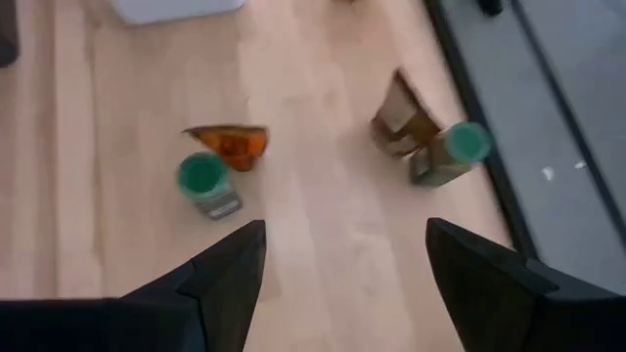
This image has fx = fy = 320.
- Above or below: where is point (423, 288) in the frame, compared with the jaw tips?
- Below
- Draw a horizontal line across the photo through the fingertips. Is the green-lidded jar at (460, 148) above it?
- Yes
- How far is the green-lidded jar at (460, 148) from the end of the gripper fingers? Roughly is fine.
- Approximately 10 in
